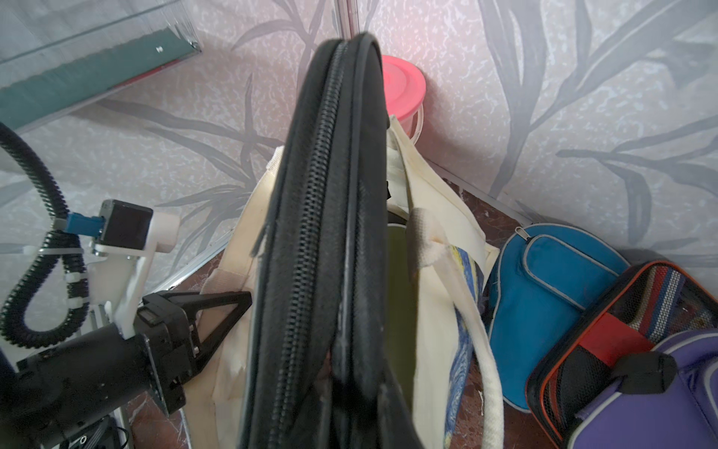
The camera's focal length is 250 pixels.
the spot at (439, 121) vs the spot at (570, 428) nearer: spot at (570, 428)
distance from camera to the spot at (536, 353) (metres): 0.336
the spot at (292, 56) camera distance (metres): 0.510
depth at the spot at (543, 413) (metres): 0.295
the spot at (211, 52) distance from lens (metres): 0.420
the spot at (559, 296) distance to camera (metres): 0.362
